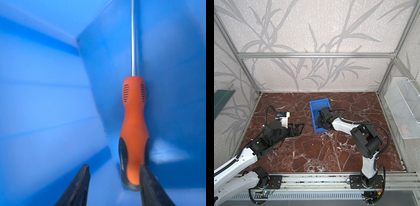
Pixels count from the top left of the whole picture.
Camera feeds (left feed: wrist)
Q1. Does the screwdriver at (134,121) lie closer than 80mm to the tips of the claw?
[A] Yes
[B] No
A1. [A] Yes

